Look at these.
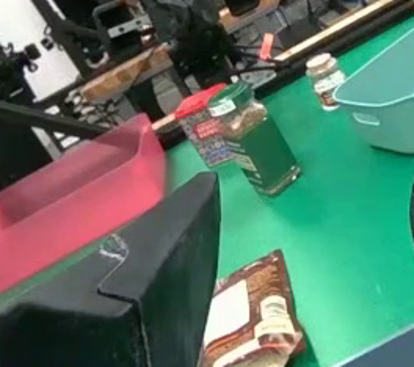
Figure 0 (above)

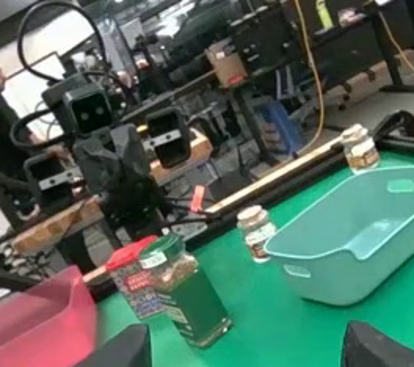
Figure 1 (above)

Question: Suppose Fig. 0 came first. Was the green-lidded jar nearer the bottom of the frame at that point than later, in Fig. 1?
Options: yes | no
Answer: no

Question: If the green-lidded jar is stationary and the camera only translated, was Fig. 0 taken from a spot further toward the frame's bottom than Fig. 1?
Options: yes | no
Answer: yes

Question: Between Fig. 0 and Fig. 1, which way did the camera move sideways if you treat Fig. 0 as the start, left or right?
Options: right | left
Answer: right

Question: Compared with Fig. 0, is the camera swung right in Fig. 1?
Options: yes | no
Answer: yes

